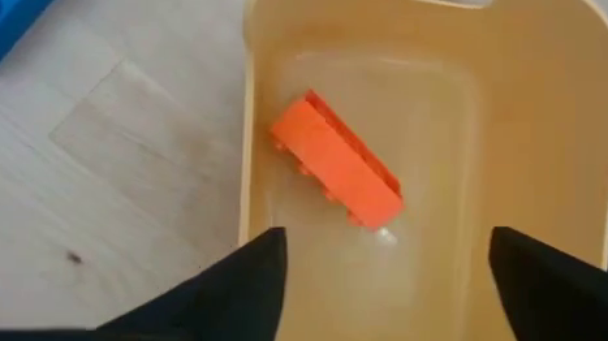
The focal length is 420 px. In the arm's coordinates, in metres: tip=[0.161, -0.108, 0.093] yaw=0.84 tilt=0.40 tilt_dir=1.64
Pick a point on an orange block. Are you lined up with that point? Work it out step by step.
Orange block: pixel (336, 178)
Going straight down, the gripper lands at: (312, 193)
Error right in the picture ≈ 0.003 m
Error up in the picture ≈ 0.010 m
Picture right, in the arm's axes = (cos(yaw), sin(yaw)) = (cos(0.84), sin(0.84)) = (0.667, 0.745)
Picture up, in the arm's axes = (-sin(yaw), cos(yaw)) = (-0.745, 0.667)
Move = error right × picture right + error up × picture up = 0.003 × (0.667, 0.745) + 0.010 × (-0.745, 0.667) = (-0.005, 0.009) m
Goal = tip + move = (0.161, -0.108) + (-0.005, 0.009) = (0.156, -0.099) m
Distance to move = √((-0.005)² + 0.009²) = 0.010 m
Lined up (within 0.02 m)? 0.010 < 0.02, so yes
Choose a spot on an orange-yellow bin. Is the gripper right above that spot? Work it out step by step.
Orange-yellow bin: pixel (542, 104)
Going straight down, the gripper lands at: (312, 193)
Error right in the picture ≈ 0.094 m
Error up in the picture ≈ 0.042 m
Picture right, in the arm's axes = (cos(yaw), sin(yaw)) = (cos(0.84), sin(0.84)) = (0.667, 0.745)
Picture up, in the arm's axes = (-sin(yaw), cos(yaw)) = (-0.745, 0.667)
Move = error right × picture right + error up × picture up = 0.094 × (0.667, 0.745) + 0.042 × (-0.745, 0.667) = (0.031, 0.098) m
Goal = tip + move = (0.161, -0.108) + (0.031, 0.098) = (0.192, -0.010) m
Distance to move = √(0.031² + 0.098²) = 0.103 m
Lined up (within 0.02 m)? 0.103 ≥ 0.02, so no
